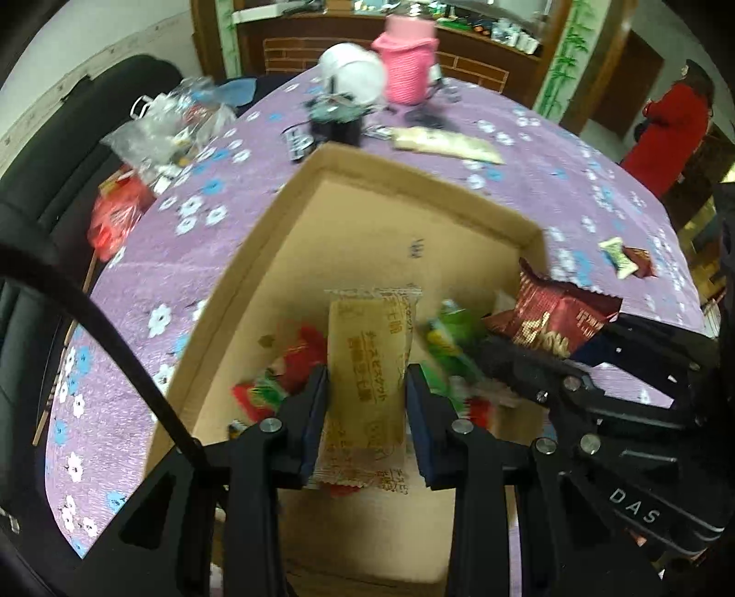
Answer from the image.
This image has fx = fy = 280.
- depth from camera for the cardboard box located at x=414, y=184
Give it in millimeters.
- roughly 215mm
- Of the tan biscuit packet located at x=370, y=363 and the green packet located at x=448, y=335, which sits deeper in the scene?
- the green packet
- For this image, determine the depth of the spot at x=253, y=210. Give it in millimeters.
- roughly 225mm
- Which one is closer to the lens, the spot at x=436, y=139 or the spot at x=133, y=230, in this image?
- the spot at x=133, y=230
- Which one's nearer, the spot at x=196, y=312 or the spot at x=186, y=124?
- the spot at x=196, y=312
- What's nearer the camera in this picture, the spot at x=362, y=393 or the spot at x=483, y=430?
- the spot at x=483, y=430
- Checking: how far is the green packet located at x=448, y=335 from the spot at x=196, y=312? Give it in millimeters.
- roughly 172mm
